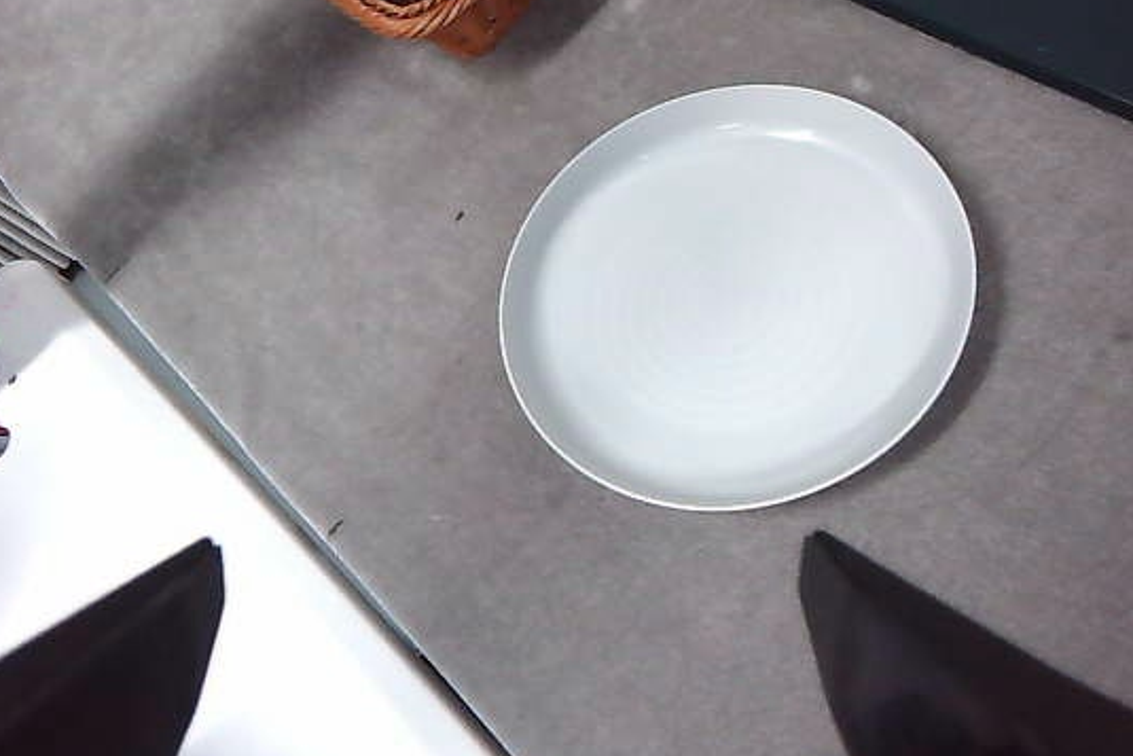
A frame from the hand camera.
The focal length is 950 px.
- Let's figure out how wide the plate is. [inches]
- About 7.3 in.
